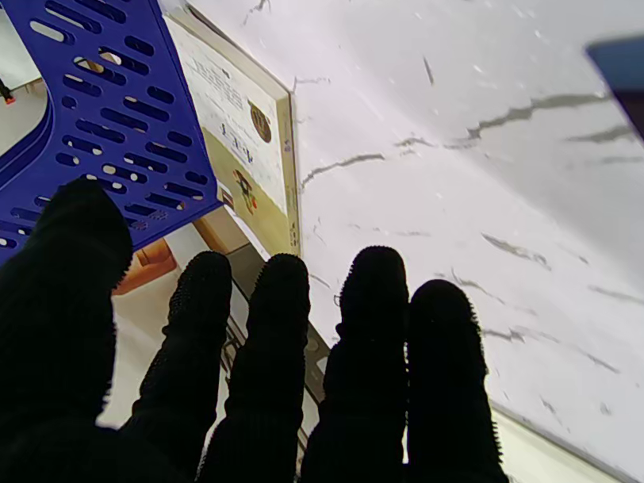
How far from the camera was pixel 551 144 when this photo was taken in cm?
13.6

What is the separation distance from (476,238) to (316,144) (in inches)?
4.43

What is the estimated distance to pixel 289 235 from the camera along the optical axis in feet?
1.160

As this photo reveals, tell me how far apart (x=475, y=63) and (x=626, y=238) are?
65 millimetres

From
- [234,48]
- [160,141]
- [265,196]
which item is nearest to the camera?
[234,48]

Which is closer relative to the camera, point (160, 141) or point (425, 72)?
point (425, 72)

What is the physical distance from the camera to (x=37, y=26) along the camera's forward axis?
34.0 centimetres

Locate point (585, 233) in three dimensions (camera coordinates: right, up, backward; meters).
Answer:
(0.076, 0.002, -0.141)

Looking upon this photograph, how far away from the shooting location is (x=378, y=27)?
0.552 feet

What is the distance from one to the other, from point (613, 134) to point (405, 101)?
7.4 cm

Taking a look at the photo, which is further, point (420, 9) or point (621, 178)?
point (420, 9)

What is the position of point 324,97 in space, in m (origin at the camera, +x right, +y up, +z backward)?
(0.000, 0.072, -0.223)

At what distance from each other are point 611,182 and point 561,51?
37mm

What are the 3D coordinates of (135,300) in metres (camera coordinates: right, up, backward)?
(-0.306, -0.096, -0.668)

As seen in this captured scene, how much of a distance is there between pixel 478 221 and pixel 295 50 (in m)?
0.125

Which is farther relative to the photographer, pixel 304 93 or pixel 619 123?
pixel 304 93

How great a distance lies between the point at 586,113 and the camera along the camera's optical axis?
0.405ft

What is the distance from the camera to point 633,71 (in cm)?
11.0

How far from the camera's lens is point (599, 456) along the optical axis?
18.6 cm

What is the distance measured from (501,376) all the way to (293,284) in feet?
0.444

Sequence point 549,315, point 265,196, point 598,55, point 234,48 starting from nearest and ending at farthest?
point 598,55
point 549,315
point 234,48
point 265,196

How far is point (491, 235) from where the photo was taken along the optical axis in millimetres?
174

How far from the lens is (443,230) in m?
0.198
